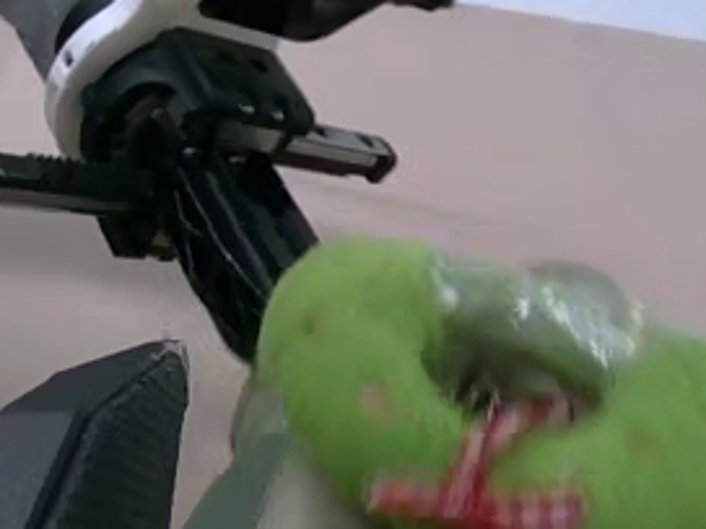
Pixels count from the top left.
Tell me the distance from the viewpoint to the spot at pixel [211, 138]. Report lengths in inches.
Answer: 11.0 inches
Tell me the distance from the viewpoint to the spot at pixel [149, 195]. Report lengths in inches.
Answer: 11.1 inches
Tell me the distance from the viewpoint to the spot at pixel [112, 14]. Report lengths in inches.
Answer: 11.2 inches
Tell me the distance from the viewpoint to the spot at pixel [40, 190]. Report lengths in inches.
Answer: 10.3 inches
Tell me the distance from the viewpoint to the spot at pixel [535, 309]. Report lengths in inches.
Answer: 7.0 inches
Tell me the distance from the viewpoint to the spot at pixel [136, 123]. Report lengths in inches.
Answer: 11.1 inches
